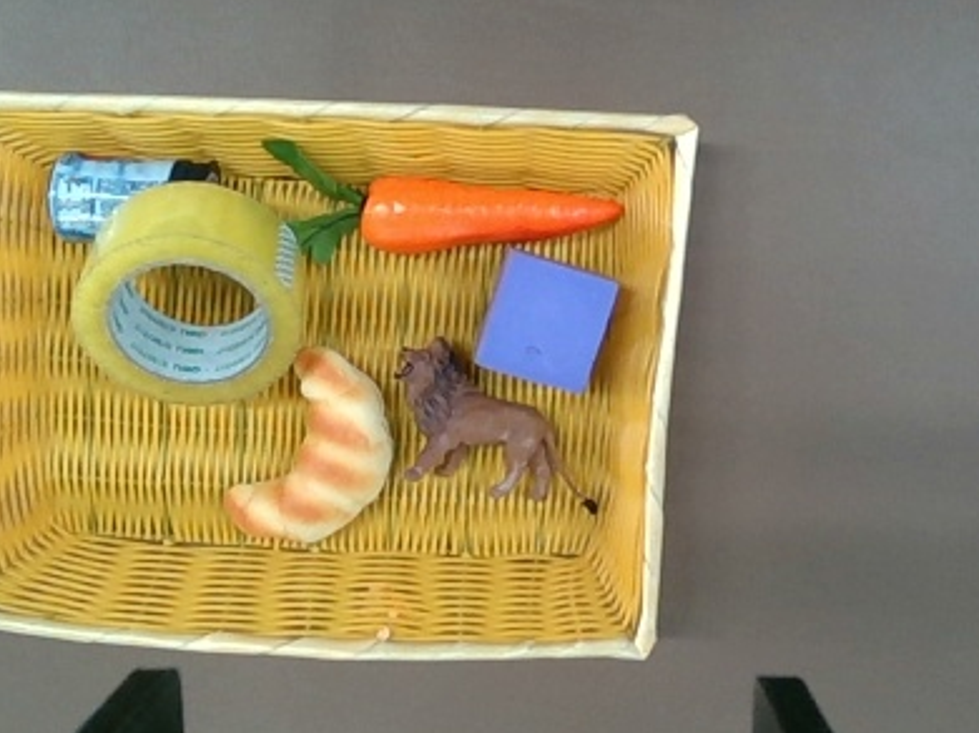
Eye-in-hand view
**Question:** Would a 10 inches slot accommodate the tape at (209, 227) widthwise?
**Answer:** yes

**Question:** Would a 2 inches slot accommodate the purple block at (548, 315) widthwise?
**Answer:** no

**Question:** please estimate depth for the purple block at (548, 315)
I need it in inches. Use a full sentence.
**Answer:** From the viewpoint of this photo, the purple block at (548, 315) is 19.9 inches away.

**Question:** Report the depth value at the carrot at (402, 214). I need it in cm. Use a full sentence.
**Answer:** The estimated depth of the carrot at (402, 214) from the camera is 52.1 centimetres.

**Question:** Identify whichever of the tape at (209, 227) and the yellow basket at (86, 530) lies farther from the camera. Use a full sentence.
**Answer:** Between the tape at (209, 227) and the yellow basket at (86, 530), the one lying at greater depth is the yellow basket.

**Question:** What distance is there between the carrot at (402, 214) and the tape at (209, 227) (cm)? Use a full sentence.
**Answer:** A straight line from the carrot at (402, 214) to the tape at (209, 227) would be 10.2 centimetres long.

